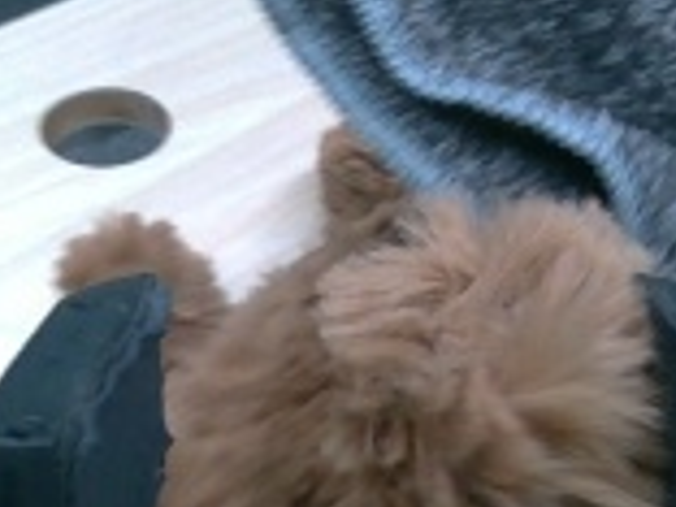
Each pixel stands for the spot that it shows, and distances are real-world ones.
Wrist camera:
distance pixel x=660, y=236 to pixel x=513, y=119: 0.032 meters.
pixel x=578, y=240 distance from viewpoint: 0.138 meters.
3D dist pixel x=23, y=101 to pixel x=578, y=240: 0.291 meters.
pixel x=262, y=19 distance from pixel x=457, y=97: 0.286 meters.
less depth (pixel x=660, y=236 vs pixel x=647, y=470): Pixel x=647, y=470.
